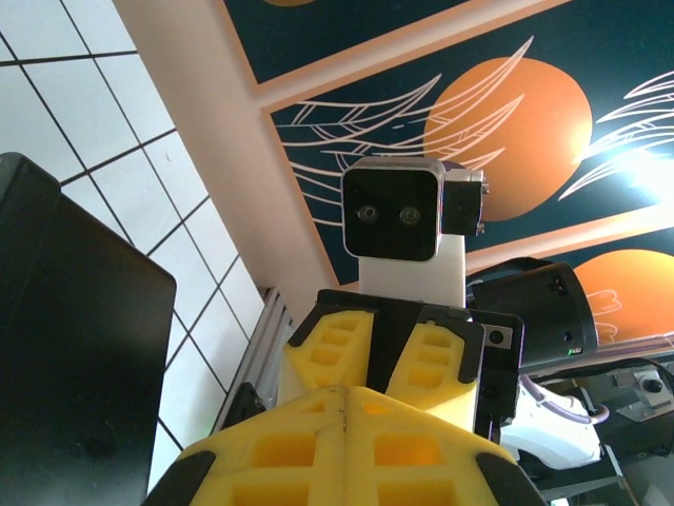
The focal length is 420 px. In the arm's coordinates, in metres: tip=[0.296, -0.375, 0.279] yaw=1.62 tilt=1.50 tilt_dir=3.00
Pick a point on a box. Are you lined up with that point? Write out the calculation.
Box: pixel (74, 349)
Where the gripper would land if lowered straight down: (33, 471)
Error right in the image ≈ -0.010 m (as if seen from straight overhead; perspective puts the point's pixel right of the landing spot)
Error up in the image ≈ 0.035 m
Image right, in the arm's axes = (cos(yaw), sin(yaw)) = (cos(1.62), sin(1.62)) = (-0.049, 0.999)
Image up, in the arm's axes = (-sin(yaw), cos(yaw)) = (-0.999, -0.049)
Move = error right × image right + error up × image up = -0.010 × (-0.049, 0.999) + 0.035 × (-0.999, -0.049) = (-0.034, -0.012) m
New position = tip + move = (0.296, -0.375) + (-0.034, -0.012) = (0.262, -0.387) m
Distance to move = √((-0.034)² + (-0.012)²) = 0.036 m
Lined up (within 0.02 m)? 0.036 ≥ 0.02, so no
